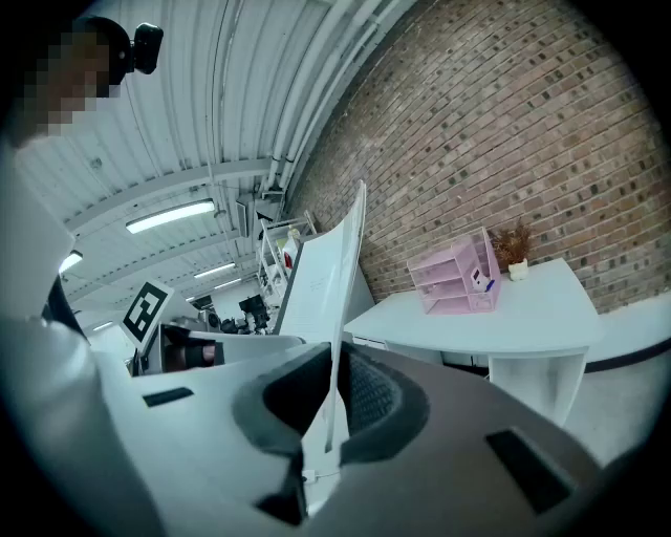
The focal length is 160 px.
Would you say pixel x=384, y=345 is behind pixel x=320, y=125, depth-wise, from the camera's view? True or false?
False.
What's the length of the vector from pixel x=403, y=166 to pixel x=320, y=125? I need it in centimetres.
Approx. 106.4 cm.
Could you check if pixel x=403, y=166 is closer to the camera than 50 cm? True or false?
False.
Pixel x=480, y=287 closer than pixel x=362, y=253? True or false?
True.
